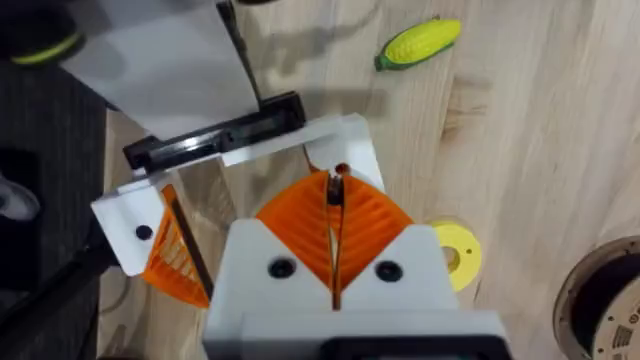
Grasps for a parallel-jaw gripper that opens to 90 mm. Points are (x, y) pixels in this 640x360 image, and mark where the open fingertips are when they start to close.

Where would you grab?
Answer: [[406, 18], [426, 70]]

